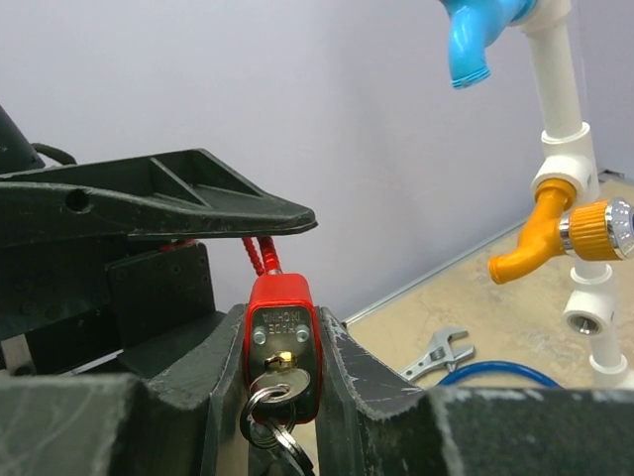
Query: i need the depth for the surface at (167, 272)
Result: About 19.7 cm.
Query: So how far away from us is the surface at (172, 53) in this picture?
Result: About 58.5 cm.
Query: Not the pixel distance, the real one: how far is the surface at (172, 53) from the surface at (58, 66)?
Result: About 15.0 cm.
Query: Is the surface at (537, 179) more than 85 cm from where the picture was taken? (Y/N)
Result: N.
